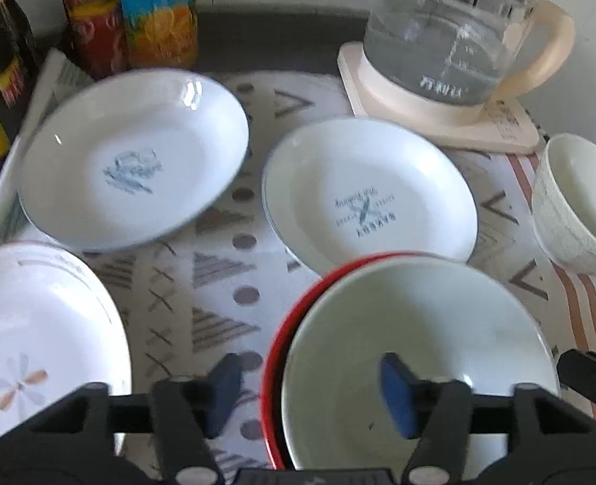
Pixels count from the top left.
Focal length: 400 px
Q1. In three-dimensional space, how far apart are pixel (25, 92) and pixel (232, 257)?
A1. 264 millimeters.

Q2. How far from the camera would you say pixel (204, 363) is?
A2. 252 millimeters.

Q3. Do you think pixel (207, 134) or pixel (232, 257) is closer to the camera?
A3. Pixel (232, 257).

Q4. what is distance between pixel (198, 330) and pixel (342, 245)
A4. 127 millimeters.

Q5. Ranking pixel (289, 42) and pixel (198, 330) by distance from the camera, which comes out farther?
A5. Pixel (289, 42).

